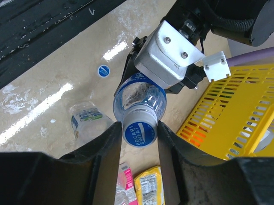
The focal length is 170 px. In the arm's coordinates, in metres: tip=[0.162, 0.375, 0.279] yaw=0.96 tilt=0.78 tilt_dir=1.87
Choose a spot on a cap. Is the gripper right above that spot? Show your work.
Cap: pixel (140, 133)
Spot straight below the gripper: (138, 125)
Offset right in the picture ≈ -0.005 m
Offset up in the picture ≈ -0.002 m
Picture right, in the arm's axes = (cos(yaw), sin(yaw)) = (cos(0.96), sin(0.96)) = (0.574, 0.819)
Picture up, in the arm's axes = (-sin(yaw), cos(yaw)) = (-0.819, 0.574)
Move = offset right × picture right + offset up × picture up = -0.005 × (0.574, 0.819) + (-0.002) × (-0.819, 0.574) = (-0.001, -0.005) m
Target = tip + move = (0.162, 0.375) + (-0.001, -0.005) = (0.161, 0.370) m
Length of the move = √((-0.001)² + (-0.005)²) = 0.005 m
Lined up (within 0.02 m)? 0.005 < 0.02, so yes
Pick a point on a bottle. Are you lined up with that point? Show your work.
Bottle: pixel (139, 96)
Spot straight below the gripper: (138, 125)
Offset right in the picture ≈ 0.012 m
Offset up in the picture ≈ 0.022 m
Picture right, in the arm's axes = (cos(yaw), sin(yaw)) = (cos(0.96), sin(0.96)) = (0.574, 0.819)
Picture up, in the arm's axes = (-sin(yaw), cos(yaw)) = (-0.819, 0.574)
Move = offset right × picture right + offset up × picture up = 0.012 × (0.574, 0.819) + 0.022 × (-0.819, 0.574) = (-0.011, 0.022) m
Target = tip + move = (0.162, 0.375) + (-0.011, 0.022) = (0.151, 0.397) m
Length of the move = √((-0.011)² + 0.022²) = 0.025 m
Lined up (within 0.02 m)? 0.025 ≥ 0.02, so no
